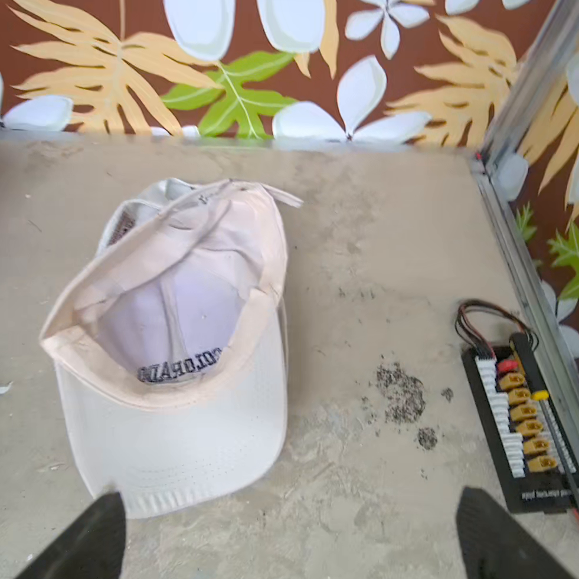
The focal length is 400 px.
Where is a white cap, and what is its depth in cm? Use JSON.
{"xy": [159, 336], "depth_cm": 38.7}
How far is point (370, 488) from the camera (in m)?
0.343
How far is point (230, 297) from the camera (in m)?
0.405
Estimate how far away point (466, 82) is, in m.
0.542
